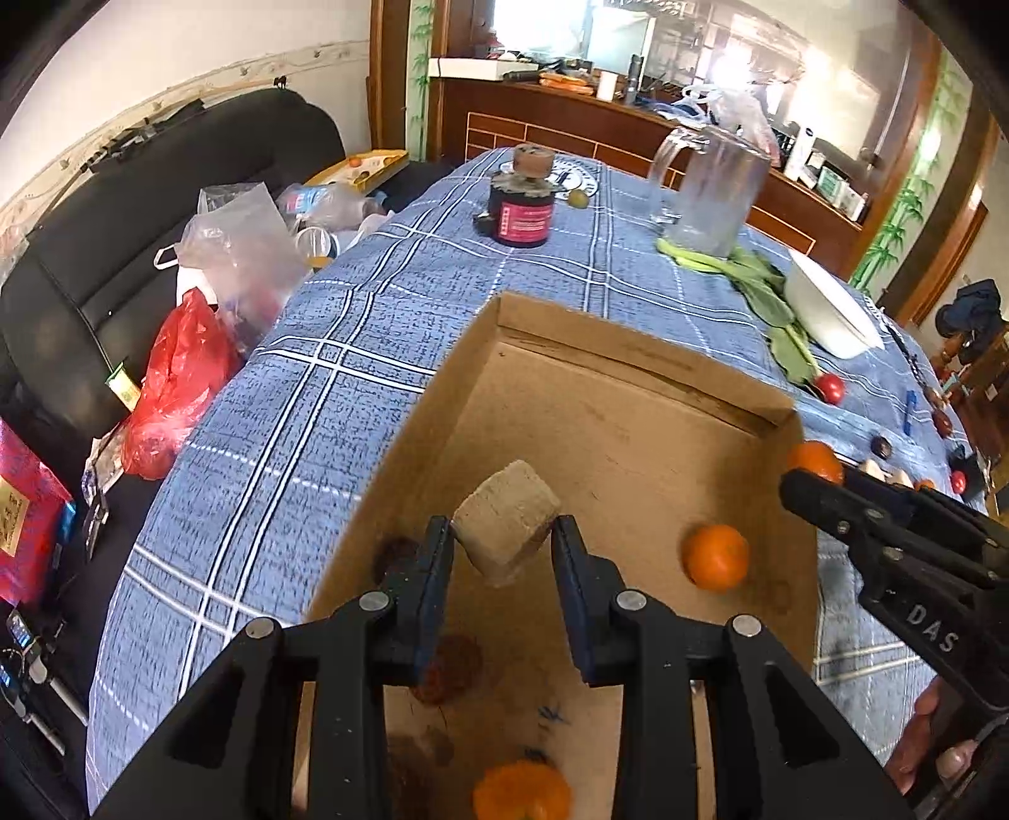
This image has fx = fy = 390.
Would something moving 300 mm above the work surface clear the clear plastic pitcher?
yes
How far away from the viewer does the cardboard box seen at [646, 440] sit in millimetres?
210 mm
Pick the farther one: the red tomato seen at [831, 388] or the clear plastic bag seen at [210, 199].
the clear plastic bag
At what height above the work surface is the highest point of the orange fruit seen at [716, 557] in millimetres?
33 mm
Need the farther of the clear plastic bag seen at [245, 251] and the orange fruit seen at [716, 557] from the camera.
the clear plastic bag
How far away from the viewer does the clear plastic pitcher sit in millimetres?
267 mm
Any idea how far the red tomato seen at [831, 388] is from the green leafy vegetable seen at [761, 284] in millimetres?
137 mm
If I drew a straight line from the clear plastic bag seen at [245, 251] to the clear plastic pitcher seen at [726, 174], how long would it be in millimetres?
637 mm
